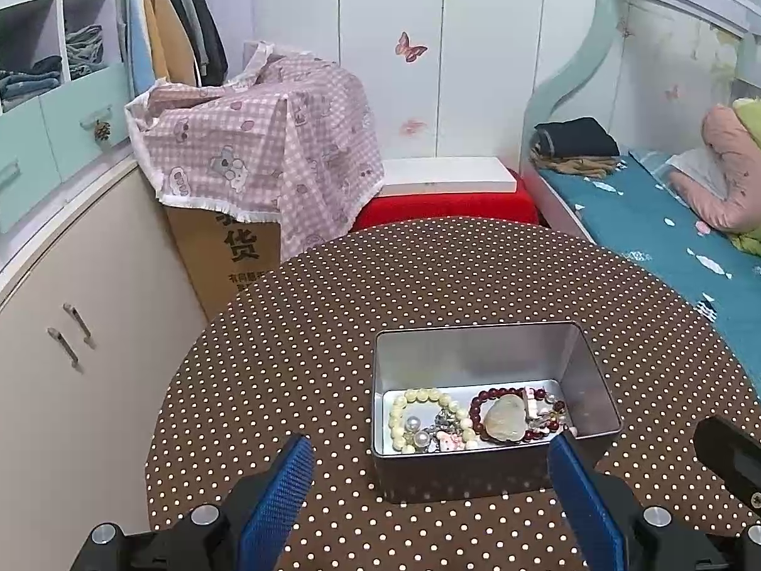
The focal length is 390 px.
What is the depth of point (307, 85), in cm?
83.4
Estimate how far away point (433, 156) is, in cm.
158.6
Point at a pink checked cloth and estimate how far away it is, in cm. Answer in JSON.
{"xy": [263, 137], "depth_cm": 75.2}
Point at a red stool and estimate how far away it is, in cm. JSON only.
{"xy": [445, 206], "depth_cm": 137.7}
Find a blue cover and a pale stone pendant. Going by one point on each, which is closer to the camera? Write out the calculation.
Blue cover: pixel (716, 269), depth ≈ 96.6 cm
Pale stone pendant: pixel (505, 418), depth ≈ 27.6 cm
Comparison: 27.6 < 96.6
Closer to the camera: pale stone pendant
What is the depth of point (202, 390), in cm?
30.5
